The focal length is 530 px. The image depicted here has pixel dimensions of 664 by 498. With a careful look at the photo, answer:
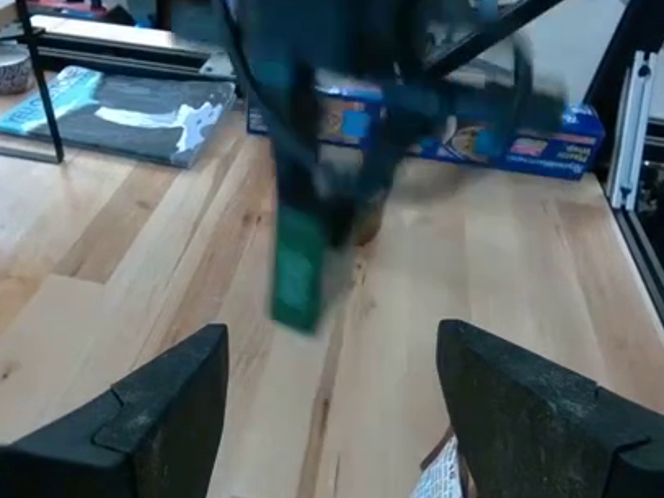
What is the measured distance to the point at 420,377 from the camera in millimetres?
348

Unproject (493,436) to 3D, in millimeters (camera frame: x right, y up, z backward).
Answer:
(25, -29, -85)

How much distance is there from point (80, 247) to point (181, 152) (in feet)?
0.493

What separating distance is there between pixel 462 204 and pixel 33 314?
0.374m

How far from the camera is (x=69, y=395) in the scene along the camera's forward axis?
0.990 ft

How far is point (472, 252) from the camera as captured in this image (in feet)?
1.492

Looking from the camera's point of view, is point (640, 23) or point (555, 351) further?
point (640, 23)

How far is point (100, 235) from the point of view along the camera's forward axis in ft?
1.350

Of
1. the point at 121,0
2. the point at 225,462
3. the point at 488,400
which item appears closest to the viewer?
the point at 488,400

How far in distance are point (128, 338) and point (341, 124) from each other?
12.32 inches

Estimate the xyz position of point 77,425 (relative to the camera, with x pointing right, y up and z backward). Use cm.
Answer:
(-3.1, -2.2, -6.1)

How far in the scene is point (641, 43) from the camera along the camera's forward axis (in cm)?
54.5

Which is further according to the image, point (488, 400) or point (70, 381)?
point (70, 381)

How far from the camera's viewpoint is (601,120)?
1.883 feet

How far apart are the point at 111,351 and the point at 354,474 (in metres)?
0.169

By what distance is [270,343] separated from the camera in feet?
1.159

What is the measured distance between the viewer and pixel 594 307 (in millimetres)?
420

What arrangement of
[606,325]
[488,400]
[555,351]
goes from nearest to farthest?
[488,400] < [555,351] < [606,325]

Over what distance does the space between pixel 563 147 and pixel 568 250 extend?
0.124 metres

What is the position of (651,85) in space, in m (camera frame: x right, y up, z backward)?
(0.310, 0.159, -0.545)

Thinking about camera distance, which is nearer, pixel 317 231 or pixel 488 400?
pixel 488 400

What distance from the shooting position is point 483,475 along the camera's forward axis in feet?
0.292

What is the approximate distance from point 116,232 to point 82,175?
9.5 cm
